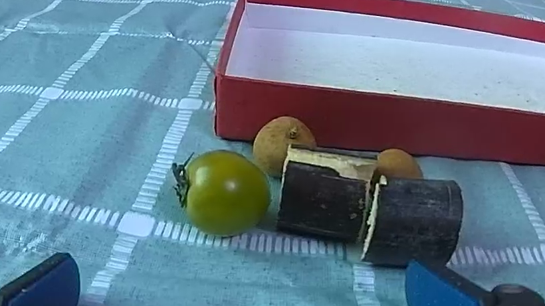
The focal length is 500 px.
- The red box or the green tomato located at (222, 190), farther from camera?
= red box
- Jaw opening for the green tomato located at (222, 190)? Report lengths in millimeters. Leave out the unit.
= 33
